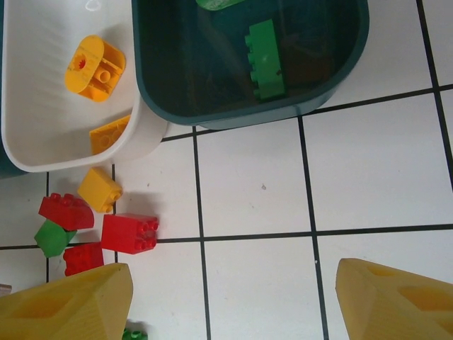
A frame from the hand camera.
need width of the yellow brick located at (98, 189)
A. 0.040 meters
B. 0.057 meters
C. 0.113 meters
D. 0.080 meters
A. 0.040 meters
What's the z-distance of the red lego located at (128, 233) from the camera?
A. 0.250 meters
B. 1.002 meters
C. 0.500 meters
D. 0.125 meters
A. 0.250 meters
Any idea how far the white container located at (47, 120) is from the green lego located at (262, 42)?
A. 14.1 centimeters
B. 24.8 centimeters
B. 24.8 centimeters
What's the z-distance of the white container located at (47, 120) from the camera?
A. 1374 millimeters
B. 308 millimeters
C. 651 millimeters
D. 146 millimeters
B. 308 millimeters
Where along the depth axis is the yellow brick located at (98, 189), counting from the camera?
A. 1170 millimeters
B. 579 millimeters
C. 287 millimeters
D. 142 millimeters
C. 287 millimeters
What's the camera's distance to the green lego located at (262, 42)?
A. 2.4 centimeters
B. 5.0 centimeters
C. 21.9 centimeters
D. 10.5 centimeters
C. 21.9 centimeters
